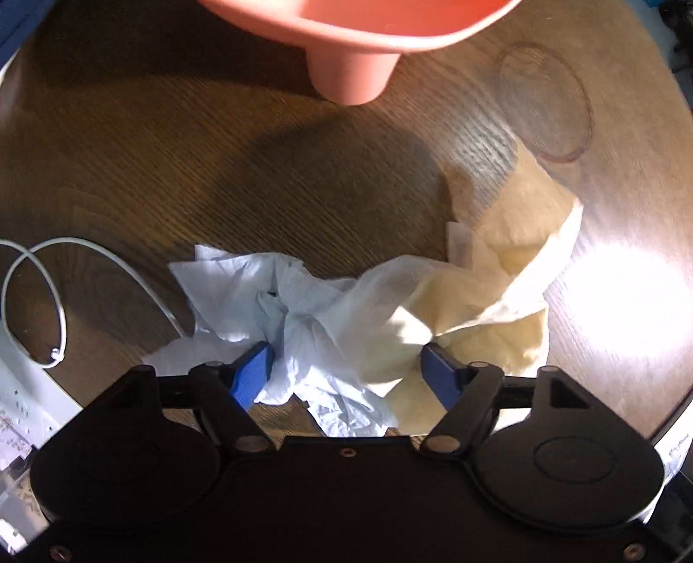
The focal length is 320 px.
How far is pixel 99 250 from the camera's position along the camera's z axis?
0.160 metres

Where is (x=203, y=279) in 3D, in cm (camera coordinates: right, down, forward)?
(-7.7, -0.4, 15.6)

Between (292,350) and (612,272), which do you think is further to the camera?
(612,272)

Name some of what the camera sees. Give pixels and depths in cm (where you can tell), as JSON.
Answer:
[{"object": "crumpled white tissue", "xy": [299, 312], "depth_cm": 14.5}, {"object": "tan paper", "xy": [498, 277]}]

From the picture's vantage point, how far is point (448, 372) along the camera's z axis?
10.7 centimetres

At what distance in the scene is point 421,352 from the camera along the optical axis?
13.5 centimetres

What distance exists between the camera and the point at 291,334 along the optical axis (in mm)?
144

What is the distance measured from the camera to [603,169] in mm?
173

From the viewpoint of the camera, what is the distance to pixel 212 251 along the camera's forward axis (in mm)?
160

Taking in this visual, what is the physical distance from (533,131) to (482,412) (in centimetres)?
18.3

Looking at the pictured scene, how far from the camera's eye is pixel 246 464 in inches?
2.03

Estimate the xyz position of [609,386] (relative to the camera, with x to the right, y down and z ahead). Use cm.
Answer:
(22.9, 8.9, 20.9)

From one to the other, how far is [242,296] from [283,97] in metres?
0.111

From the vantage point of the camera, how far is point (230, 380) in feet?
0.316

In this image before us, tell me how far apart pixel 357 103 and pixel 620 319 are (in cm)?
25.5

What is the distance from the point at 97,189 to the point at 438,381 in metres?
0.225
